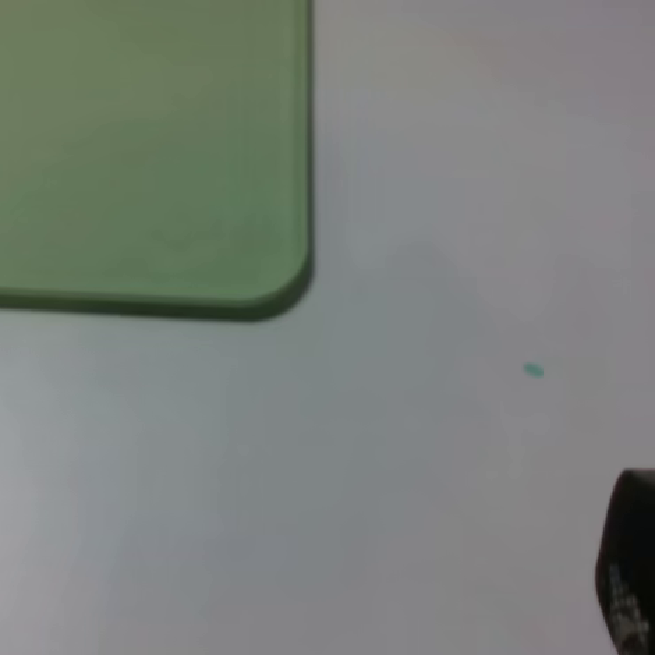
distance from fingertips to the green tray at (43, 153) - 30 cm
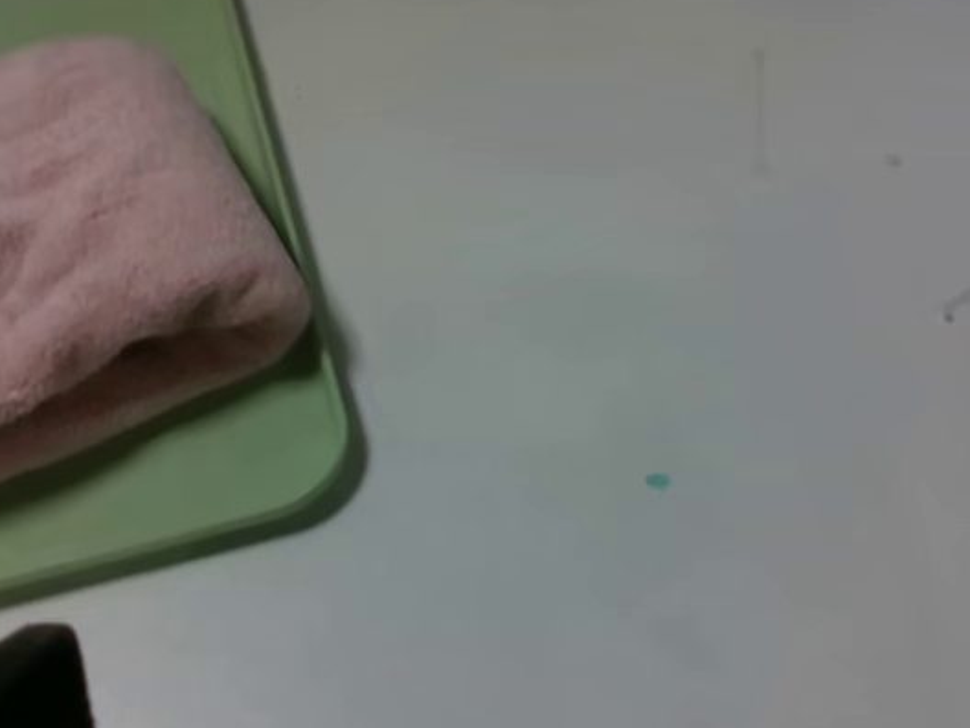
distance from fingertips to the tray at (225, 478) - 27 cm
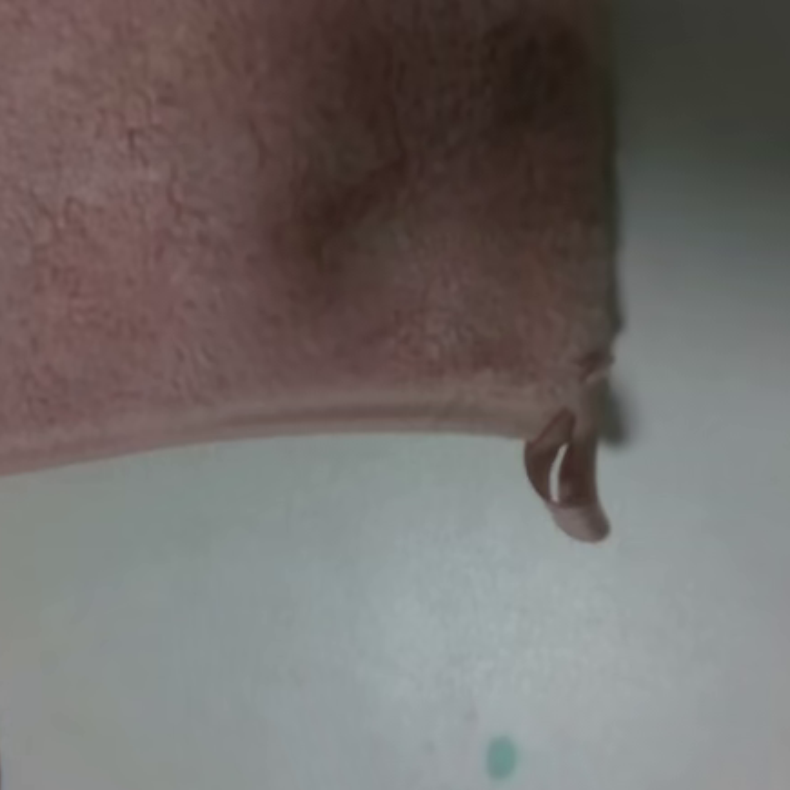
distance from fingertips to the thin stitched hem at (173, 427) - 8 cm
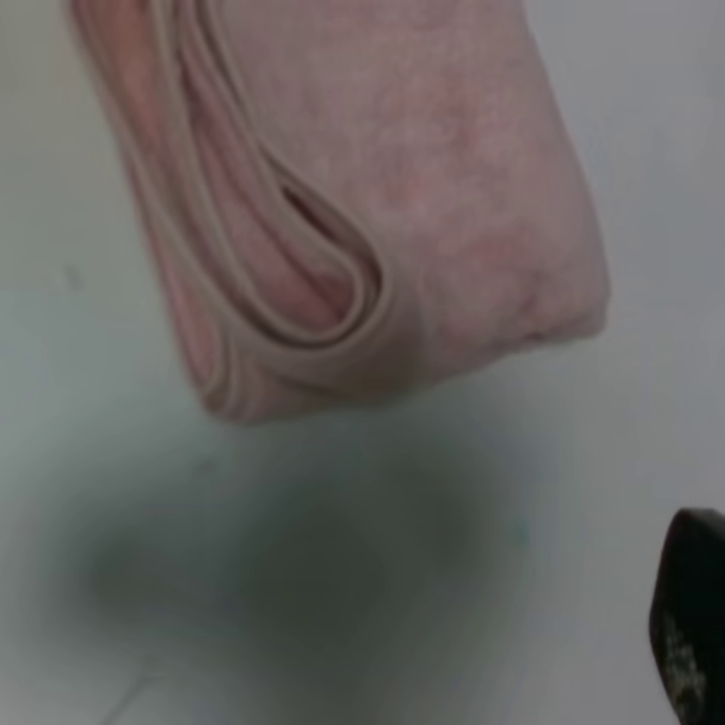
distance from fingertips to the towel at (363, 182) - 22 cm
